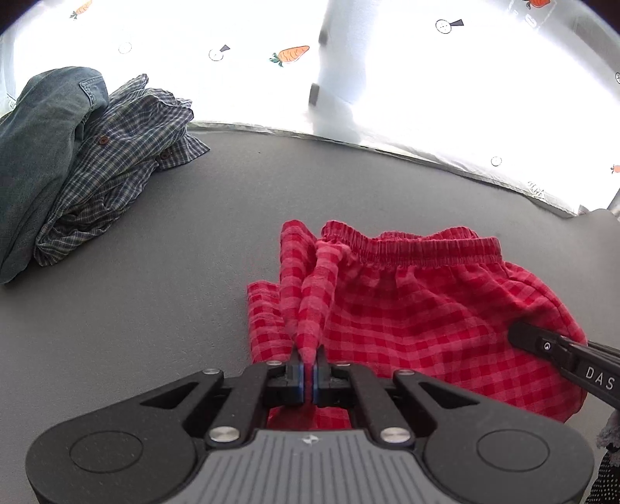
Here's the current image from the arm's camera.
[request] From the camera, how far is the dark plaid shirt seen at <116, 163>?
[reply] roughly 0.257 m
[request] What distance is point <378, 195> from the camera at?
[reply] roughly 0.401 m
[request] Say whether the grey table seen at <155, 295> is located less than 0.51 m from the camera that shot this. True or false?
[reply] true
